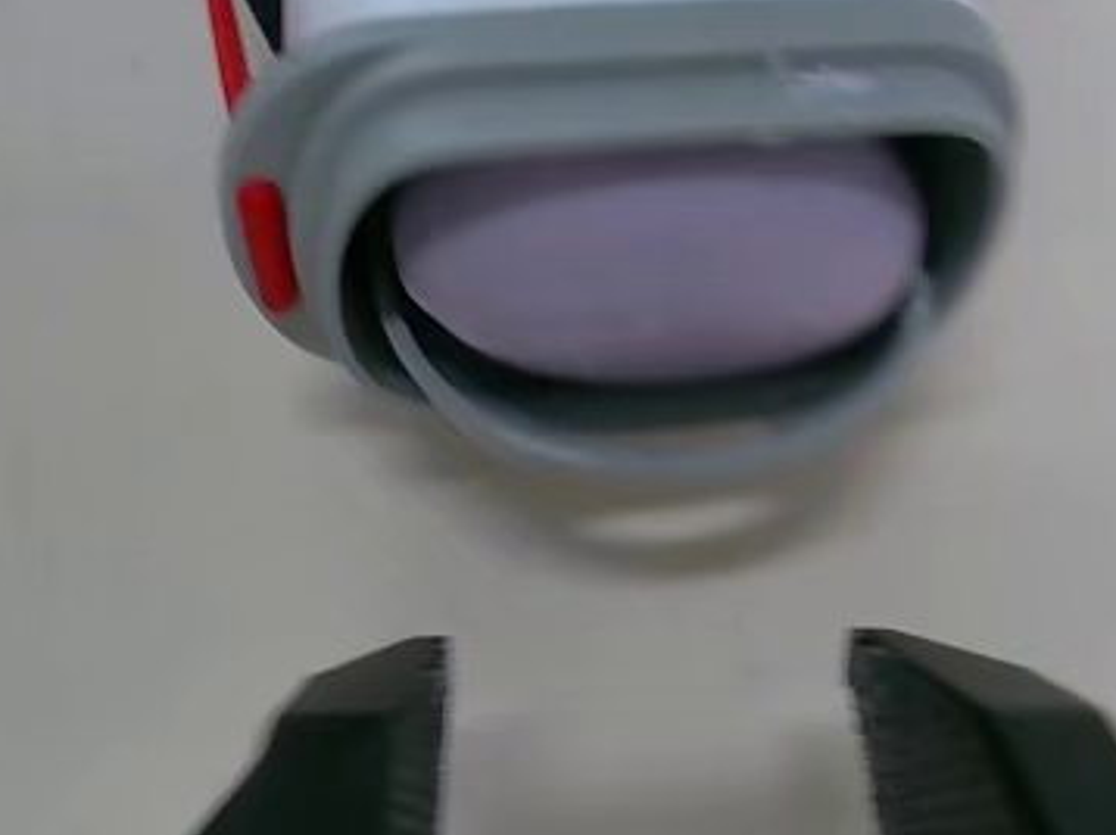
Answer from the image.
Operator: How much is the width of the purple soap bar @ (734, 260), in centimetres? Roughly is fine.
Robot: I'd say 2 centimetres.
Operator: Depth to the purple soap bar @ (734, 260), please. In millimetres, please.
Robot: That's 116 millimetres.
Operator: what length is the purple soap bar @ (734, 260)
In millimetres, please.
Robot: Around 51 millimetres, longest side.
